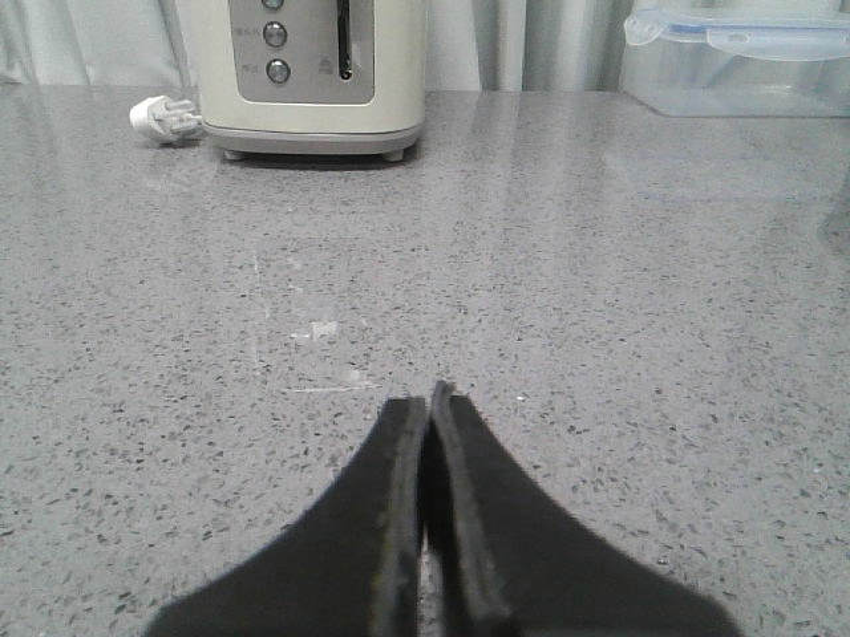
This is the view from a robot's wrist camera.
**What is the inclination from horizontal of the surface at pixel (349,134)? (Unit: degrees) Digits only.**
86

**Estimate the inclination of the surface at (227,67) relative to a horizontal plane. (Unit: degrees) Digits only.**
89

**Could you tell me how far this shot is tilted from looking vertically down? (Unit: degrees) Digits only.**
58

